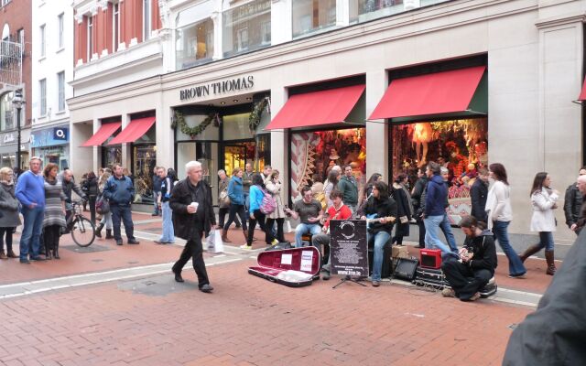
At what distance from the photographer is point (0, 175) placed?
33.0 feet

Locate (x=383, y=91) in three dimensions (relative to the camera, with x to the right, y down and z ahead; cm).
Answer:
(236, -239, 1294)

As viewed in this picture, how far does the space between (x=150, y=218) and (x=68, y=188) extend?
657cm

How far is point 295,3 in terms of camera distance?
51.4 ft

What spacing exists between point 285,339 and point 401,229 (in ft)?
19.2

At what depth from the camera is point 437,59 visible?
11820 mm

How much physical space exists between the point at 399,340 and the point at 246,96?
13.6m

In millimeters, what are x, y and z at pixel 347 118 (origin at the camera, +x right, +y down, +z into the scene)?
(1490, -1766, 13508)

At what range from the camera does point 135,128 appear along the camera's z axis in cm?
2223

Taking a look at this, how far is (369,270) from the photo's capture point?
840 centimetres

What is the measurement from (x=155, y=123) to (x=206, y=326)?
56.0ft

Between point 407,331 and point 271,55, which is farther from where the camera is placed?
point 271,55

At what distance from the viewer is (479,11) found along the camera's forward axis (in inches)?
436

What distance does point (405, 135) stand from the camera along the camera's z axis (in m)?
12.9

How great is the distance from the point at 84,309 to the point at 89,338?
48.7 inches

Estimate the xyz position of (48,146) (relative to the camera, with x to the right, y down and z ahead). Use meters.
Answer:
(-14.89, -2.21, 30.12)

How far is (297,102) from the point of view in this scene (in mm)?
15305

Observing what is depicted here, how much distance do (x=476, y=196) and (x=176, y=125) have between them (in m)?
13.9

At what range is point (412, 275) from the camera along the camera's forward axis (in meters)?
8.05

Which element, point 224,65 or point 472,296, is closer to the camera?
point 472,296

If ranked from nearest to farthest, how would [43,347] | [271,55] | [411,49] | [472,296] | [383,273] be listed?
1. [43,347]
2. [472,296]
3. [383,273]
4. [411,49]
5. [271,55]

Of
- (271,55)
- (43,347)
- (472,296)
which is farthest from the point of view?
(271,55)

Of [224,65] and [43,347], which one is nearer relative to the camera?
[43,347]
